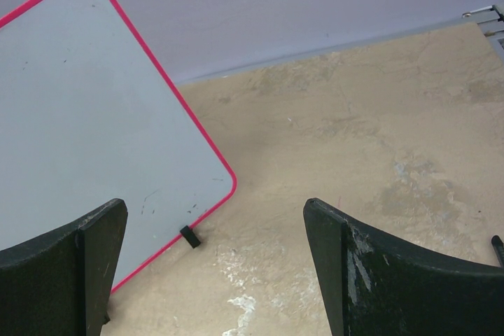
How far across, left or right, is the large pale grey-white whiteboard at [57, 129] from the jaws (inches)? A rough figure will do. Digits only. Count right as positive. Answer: -7
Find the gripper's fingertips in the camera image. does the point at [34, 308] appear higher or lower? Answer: lower
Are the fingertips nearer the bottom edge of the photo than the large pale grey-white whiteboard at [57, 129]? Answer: yes
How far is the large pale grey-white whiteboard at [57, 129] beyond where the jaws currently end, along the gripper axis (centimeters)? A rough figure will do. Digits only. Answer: 17
